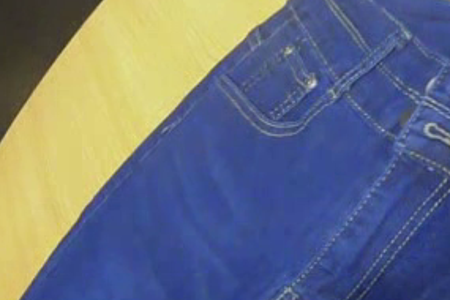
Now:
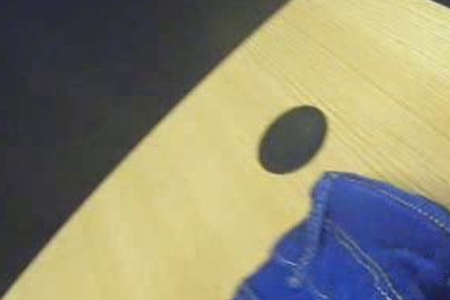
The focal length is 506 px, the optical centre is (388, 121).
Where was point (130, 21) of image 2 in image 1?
out of view
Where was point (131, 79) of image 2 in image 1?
out of view
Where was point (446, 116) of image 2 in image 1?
out of view
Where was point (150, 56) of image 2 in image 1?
out of view
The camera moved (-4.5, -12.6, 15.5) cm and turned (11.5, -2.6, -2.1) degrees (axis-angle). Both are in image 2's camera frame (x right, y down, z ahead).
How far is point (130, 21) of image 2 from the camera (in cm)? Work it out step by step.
Same point in image 1: out of view, so can't triangulate
Estimated depth ≈ 37.6 cm
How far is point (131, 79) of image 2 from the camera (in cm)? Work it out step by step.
Same point in image 1: out of view, so can't triangulate
Estimated depth ≈ 39.4 cm
